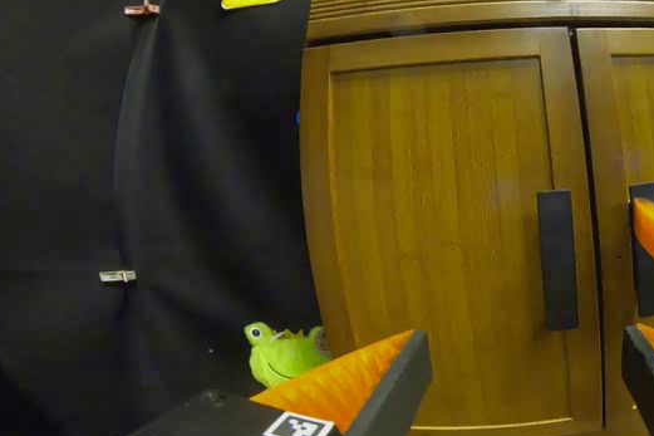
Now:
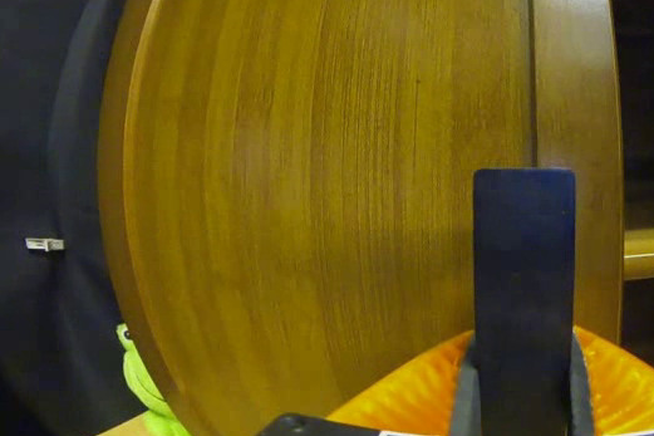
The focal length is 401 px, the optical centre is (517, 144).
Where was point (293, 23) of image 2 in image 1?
[433, 131]
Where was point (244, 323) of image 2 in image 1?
[415, 279]
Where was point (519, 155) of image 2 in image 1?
[546, 188]
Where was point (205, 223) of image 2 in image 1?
[393, 231]
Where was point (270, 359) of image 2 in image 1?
[429, 297]
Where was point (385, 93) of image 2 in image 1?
[487, 165]
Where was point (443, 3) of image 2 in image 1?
[507, 121]
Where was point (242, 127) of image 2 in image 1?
[414, 183]
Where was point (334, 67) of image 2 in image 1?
[460, 153]
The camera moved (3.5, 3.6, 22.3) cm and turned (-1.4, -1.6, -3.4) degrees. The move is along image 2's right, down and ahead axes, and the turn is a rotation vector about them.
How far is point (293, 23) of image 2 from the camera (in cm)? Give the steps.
In image 1: (433, 131)
Lens distortion: too large to triangulate
Depth ≈ 15.8 cm
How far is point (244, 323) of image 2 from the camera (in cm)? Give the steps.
In image 1: (415, 279)
Lens distortion: too large to triangulate
Depth ≈ 14.3 cm
